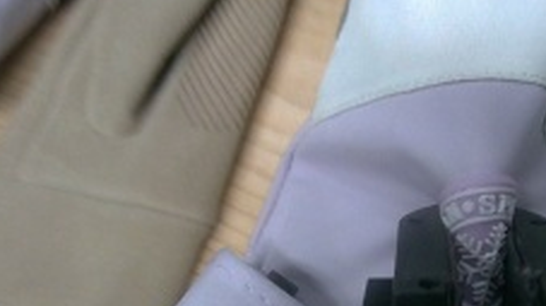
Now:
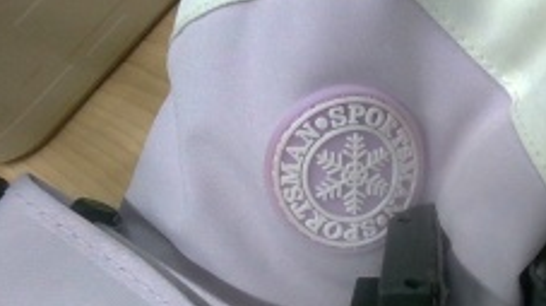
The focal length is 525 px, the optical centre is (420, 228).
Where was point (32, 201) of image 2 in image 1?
moved
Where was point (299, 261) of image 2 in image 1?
out of view
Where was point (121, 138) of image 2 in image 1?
out of view
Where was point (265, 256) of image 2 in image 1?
out of view
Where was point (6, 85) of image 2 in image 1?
out of view
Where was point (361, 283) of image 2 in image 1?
on the gripper
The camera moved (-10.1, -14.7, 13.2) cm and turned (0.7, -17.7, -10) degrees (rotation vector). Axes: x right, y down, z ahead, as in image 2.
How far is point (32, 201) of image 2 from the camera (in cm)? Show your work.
In image 1: it moved, so can't triangulate
Depth by eye ~ 9.1 cm
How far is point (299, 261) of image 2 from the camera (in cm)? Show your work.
In image 1: out of view, so can't triangulate
Depth by eye ~ 9.2 cm
